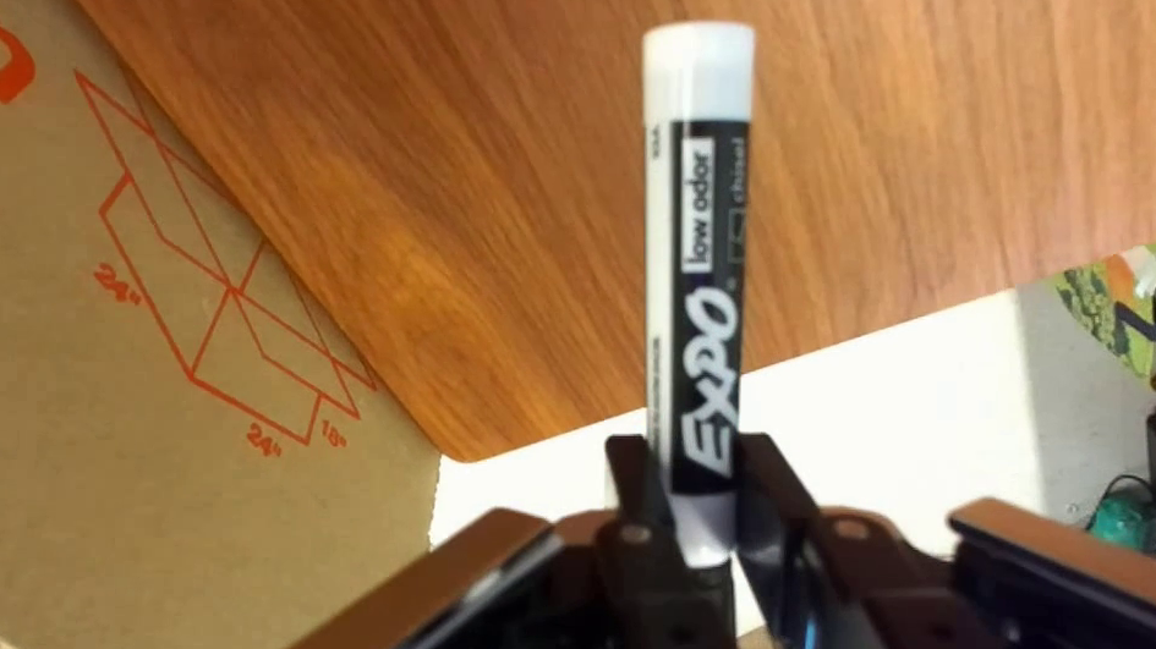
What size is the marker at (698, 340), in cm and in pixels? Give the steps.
Physical span ≈ 9.6 cm
Edges: (698, 22), (698, 567)
Apparent span = 567 - 22 = 545 px
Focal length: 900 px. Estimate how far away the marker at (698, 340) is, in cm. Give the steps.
Distance from the camera = focal length * physical span / apparent span = 900 * 9.6 / 545 = 15.9 cm
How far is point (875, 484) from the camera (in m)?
1.576
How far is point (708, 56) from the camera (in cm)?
14.6
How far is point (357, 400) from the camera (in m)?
0.355
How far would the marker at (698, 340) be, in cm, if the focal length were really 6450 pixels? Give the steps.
Distance from the camera = focal length * physical span / apparent span = 6450 * 9.6 / 545 = 113.6 cm
